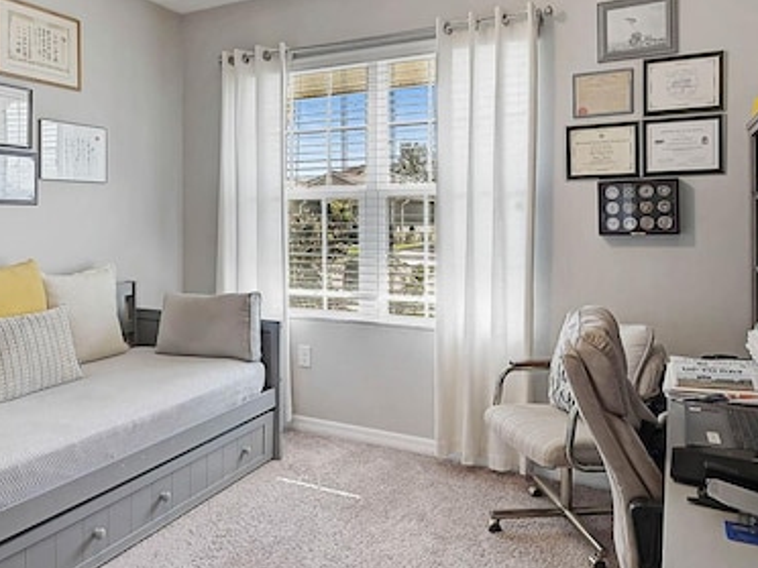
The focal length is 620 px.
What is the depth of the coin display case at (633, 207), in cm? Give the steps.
Edges: (597, 207), (679, 207)
True span ≈ 37.1 cm
Apparent span = 679 - 597 = 82 px
Distance from the camera = focal length * true span / apparent span = 620 * 37.1 / 82 = 280.5 cm
